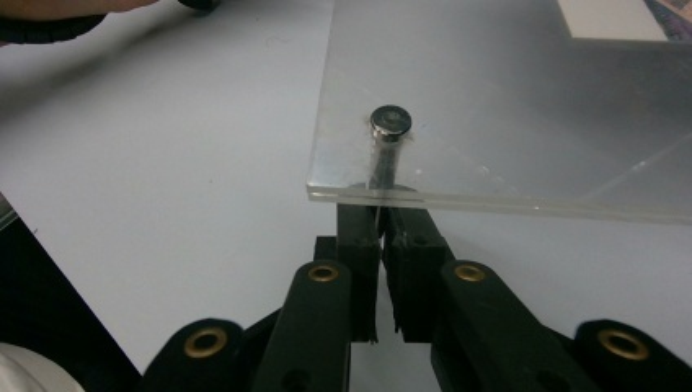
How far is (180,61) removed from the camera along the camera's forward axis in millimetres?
223

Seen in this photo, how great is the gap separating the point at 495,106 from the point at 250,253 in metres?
0.117

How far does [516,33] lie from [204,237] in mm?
177

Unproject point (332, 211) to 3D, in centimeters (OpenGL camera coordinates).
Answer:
(-0.5, -0.6, -14.1)

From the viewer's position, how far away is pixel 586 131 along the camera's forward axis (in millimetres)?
126

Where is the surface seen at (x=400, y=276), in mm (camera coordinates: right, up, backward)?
(12, -17, -74)

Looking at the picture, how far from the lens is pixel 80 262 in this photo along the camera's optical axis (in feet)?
0.495

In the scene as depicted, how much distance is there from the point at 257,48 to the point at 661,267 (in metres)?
0.215

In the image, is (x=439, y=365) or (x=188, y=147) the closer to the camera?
(x=439, y=365)

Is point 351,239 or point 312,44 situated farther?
point 312,44

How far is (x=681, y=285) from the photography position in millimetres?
104

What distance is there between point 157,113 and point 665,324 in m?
0.234

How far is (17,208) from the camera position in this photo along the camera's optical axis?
177 millimetres

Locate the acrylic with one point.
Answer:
[506, 105]

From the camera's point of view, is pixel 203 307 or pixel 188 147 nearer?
pixel 203 307

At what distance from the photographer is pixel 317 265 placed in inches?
2.84

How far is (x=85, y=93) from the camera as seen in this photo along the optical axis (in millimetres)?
223

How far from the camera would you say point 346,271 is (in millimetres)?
70
